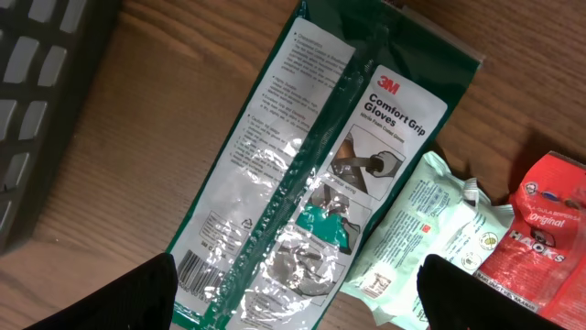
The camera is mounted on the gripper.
You point straight at the green glove package at (361, 85) after moving 2 inches to the right and 1 inch up.
Looking through the camera, the green glove package at (361, 85) is about 8 inches away.
